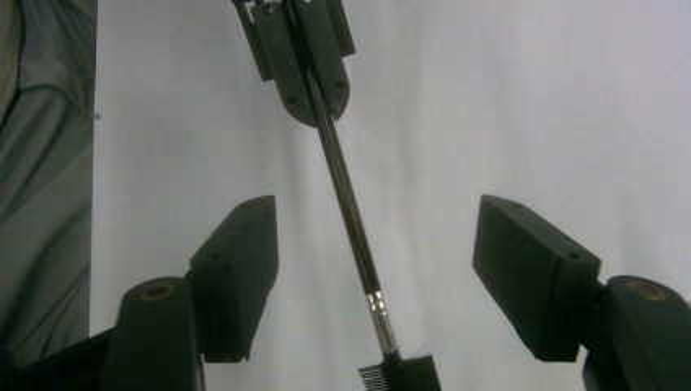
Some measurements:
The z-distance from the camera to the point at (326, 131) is 12 centimetres.
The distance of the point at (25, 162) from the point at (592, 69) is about 33 centimetres.
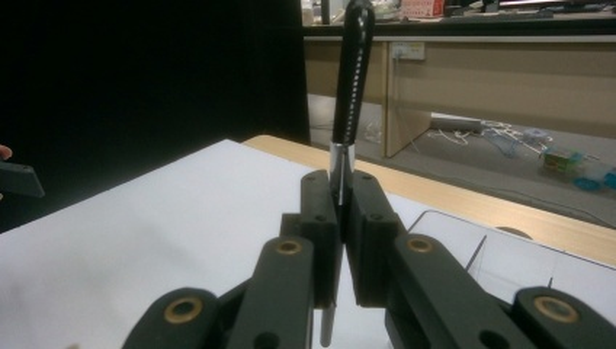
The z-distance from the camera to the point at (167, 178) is 54 centimetres.
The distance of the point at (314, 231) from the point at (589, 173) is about 203 centimetres.
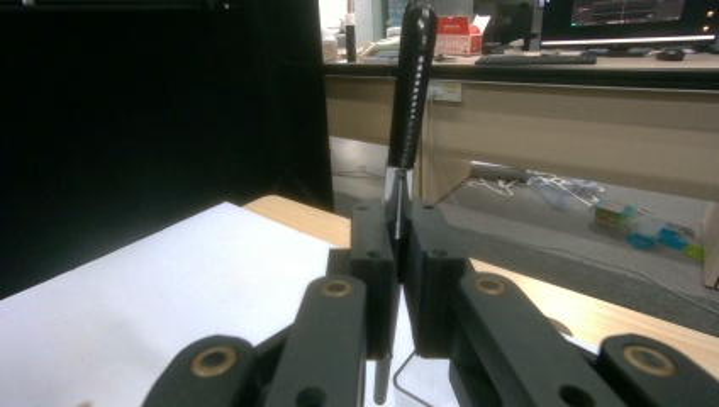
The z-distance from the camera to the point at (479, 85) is 150 centimetres.
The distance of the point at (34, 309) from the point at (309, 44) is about 115 centimetres.
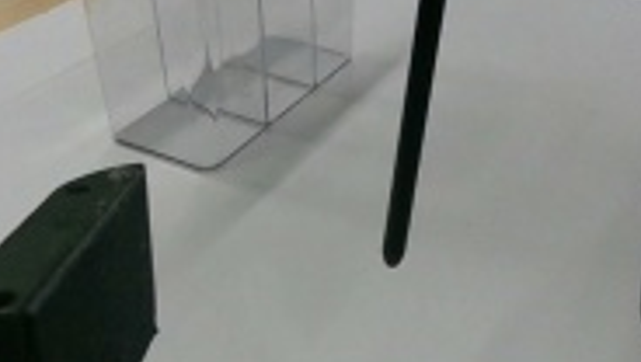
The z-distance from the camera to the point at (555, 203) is 30 centimetres.
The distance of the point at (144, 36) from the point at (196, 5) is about 3 centimetres.
